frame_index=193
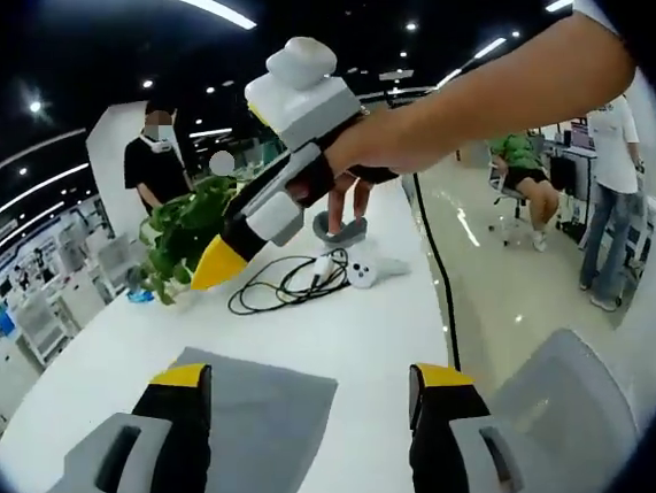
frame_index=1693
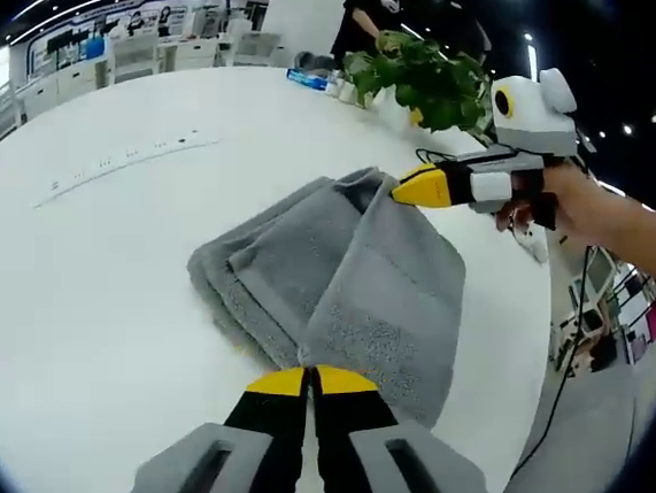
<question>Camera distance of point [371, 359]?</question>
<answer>About 4.9 in.</answer>
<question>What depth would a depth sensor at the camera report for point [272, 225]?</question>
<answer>About 6.7 in.</answer>
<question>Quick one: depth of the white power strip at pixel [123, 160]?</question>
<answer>About 8.6 in.</answer>
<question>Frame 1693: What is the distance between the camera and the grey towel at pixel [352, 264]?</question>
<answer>About 5.9 in.</answer>
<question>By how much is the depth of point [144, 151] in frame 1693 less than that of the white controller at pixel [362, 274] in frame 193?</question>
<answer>10.6 in.</answer>
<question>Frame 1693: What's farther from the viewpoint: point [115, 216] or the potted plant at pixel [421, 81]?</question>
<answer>The potted plant at pixel [421, 81].</answer>
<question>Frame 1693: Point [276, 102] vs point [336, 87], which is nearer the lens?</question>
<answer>Point [276, 102].</answer>
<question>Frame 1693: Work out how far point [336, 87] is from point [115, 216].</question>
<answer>About 26.1 in.</answer>
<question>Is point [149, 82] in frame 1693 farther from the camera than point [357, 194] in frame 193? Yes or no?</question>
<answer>Yes.</answer>
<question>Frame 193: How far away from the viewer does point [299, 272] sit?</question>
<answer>About 24.6 in.</answer>
